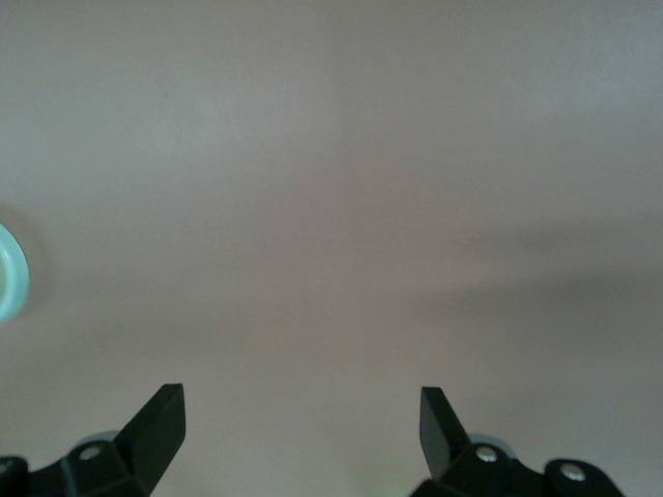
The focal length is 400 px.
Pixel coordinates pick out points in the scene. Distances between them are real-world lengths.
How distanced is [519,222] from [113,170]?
0.538 metres

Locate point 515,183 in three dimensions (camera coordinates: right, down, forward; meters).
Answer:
(0.224, -0.082, 0.493)

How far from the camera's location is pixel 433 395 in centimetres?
14.1

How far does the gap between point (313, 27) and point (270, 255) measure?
0.288 m

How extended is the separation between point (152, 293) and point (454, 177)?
17.42 inches

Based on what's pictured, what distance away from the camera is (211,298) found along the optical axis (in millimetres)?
563

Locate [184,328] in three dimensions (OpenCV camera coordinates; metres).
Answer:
(-0.215, 0.114, 0.577)

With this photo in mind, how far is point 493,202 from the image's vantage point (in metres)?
0.500

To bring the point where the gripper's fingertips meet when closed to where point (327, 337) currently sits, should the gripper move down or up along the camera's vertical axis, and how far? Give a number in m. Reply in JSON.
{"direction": "down", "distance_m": 0.061}

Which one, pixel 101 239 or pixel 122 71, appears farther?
pixel 101 239

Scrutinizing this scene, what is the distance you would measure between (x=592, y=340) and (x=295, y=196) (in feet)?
1.417

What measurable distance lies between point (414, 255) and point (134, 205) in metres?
0.386

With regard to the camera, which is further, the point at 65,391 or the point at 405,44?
the point at 65,391

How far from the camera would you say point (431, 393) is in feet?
0.463

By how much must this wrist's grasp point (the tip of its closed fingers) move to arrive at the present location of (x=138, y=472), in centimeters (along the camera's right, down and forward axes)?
(-4.7, 0.6, -4.7)

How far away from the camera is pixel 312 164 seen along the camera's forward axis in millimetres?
512

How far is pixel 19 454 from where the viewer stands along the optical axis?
657mm

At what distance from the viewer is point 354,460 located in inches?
23.35

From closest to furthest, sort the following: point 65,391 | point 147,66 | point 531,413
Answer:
point 147,66
point 531,413
point 65,391

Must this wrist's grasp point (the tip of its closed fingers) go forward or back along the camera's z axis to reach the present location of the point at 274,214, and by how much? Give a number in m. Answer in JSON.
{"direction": "forward", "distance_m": 0.366}

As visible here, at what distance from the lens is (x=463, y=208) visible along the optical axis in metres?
0.505

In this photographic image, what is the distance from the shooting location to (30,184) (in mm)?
555

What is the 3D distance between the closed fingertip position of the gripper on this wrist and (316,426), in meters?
0.469

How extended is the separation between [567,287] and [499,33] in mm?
322

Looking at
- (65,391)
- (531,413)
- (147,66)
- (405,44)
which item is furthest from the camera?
(65,391)

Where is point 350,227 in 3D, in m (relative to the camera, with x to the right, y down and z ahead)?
(0.021, -0.030, 0.524)
